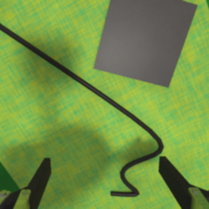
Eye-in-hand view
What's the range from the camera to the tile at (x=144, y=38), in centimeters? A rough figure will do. 21 cm
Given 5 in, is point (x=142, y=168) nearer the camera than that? no
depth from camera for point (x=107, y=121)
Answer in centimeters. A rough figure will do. 23 cm
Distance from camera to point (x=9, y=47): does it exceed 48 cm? no
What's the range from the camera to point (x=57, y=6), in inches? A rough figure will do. 8 in
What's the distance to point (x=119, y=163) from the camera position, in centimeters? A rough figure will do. 25 cm
